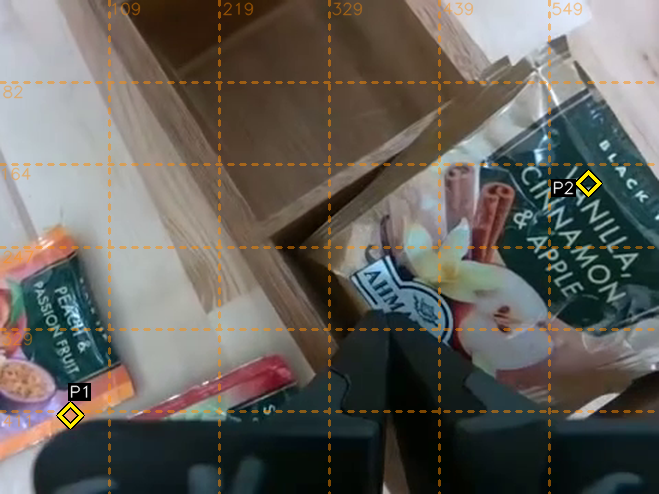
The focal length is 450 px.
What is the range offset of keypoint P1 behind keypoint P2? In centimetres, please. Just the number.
7.0
